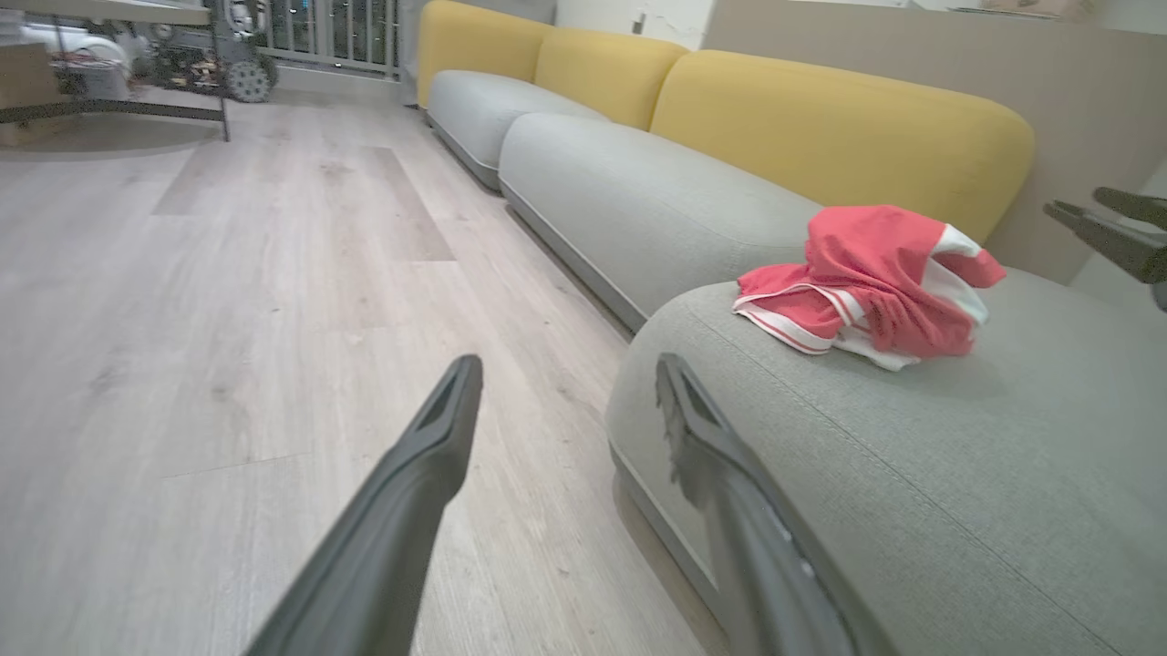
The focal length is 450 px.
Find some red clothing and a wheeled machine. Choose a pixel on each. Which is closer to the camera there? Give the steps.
Red clothing: at (866, 282), depth ≈ 40.7 cm
Wheeled machine: at (242, 76), depth ≈ 235.9 cm
Depths: 40.7 < 235.9
Answer: red clothing
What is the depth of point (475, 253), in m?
1.331
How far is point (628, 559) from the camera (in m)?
0.604
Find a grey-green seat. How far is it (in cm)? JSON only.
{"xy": [921, 475], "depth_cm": 34.1}
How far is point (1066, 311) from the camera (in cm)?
72.3
